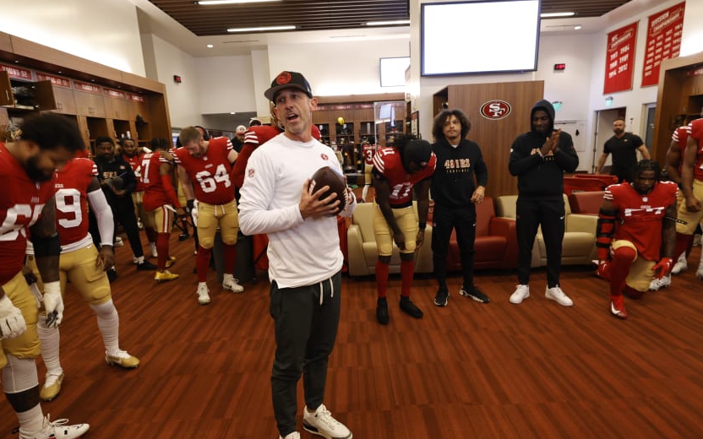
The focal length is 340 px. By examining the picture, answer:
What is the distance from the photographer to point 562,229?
309 centimetres

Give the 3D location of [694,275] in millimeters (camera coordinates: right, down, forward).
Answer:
(3690, 595, 3685)

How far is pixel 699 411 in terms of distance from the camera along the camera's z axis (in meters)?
1.93

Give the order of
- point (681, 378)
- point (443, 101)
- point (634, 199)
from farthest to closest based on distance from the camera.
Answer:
point (443, 101), point (634, 199), point (681, 378)

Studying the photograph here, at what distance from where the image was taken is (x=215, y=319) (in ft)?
10.5

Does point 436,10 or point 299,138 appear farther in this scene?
point 436,10

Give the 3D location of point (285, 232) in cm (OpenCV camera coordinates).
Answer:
(-28, 5, 144)

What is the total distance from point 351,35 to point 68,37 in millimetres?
8043

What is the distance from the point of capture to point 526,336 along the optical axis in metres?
2.72

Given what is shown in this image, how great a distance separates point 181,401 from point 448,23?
4940 mm

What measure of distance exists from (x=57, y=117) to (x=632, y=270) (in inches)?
168

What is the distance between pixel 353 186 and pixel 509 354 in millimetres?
7706

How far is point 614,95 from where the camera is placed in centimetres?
1075

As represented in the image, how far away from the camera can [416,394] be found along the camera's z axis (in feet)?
7.06

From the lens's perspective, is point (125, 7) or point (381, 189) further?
point (125, 7)

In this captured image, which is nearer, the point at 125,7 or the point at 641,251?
the point at 641,251

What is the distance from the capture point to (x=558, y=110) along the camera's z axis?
11932 mm

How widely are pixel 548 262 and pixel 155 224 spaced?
4.97 metres

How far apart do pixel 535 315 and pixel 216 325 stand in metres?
2.83

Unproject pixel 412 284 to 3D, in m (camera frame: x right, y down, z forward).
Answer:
(0.69, 0.71, 3.84)

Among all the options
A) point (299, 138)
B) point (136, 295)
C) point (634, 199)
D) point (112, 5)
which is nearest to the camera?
point (299, 138)

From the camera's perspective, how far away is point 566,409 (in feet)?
6.50

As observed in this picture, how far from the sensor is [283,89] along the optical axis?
4.70 feet
